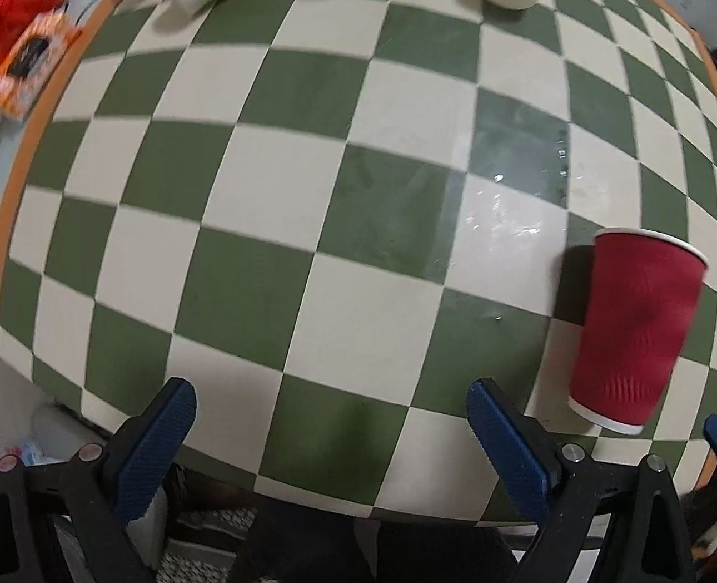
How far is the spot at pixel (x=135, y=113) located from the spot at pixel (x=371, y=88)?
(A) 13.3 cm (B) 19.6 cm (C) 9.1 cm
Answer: (B)
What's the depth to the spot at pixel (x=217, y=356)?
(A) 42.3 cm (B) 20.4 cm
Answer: (B)
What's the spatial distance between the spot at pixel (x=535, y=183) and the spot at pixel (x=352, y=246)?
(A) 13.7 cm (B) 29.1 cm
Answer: (A)
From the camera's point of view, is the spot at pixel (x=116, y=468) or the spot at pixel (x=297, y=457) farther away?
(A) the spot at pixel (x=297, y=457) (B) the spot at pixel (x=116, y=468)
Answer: (A)
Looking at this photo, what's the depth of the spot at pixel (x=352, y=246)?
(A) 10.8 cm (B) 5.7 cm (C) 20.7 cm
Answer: (C)
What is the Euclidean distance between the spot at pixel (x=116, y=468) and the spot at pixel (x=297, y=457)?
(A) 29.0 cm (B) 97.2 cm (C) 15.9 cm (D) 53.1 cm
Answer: (C)
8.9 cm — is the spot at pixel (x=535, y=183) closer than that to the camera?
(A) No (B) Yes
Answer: (A)
